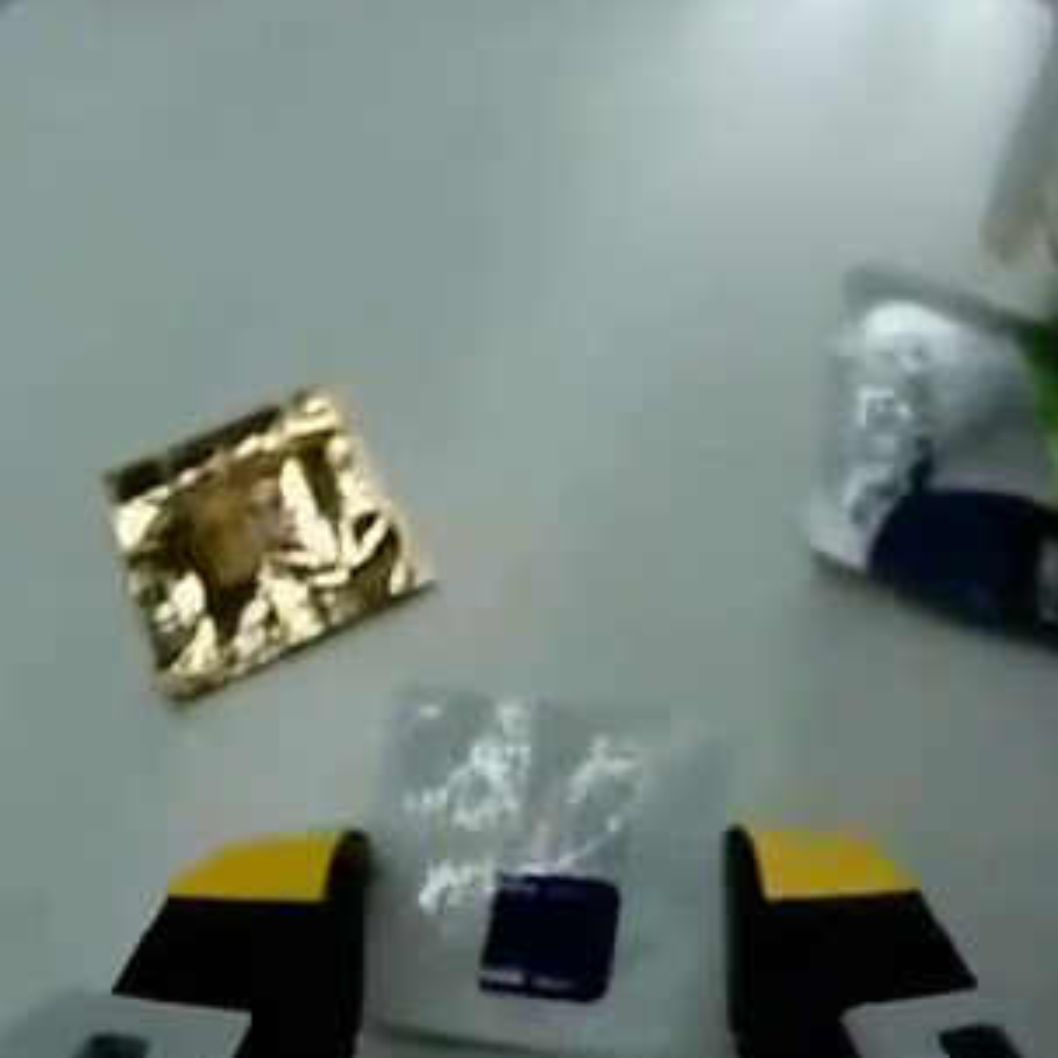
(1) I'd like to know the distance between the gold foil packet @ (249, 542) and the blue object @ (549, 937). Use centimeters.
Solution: Approx. 10.2 centimeters
